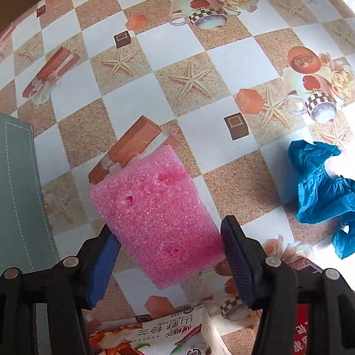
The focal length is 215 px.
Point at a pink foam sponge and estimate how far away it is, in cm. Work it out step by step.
Location: (156, 214)
Edges: (122, 246), (199, 193)
Apparent size = sqrt((199 - 122)^2 + (246 - 193)^2) = 93 px
Real size ≈ 4.6 cm
Depth = focal length * real size / apparent size = 215 * 4.6 / 93 = 10.6 cm
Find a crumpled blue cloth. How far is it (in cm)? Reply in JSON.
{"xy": [326, 193], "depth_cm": 18.1}
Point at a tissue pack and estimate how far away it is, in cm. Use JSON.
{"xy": [163, 346], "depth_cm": 14.2}
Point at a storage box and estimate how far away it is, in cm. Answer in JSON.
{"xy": [9, 190], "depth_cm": 17.3}
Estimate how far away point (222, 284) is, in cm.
19.8
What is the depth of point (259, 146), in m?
0.205
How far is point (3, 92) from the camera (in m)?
0.253
